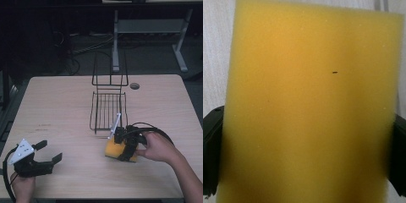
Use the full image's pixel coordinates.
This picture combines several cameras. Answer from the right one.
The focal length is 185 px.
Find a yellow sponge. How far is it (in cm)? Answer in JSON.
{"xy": [309, 105], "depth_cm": 6.2}
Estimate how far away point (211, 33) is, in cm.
14.6
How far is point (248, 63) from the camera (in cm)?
6.3
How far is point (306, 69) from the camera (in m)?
0.062
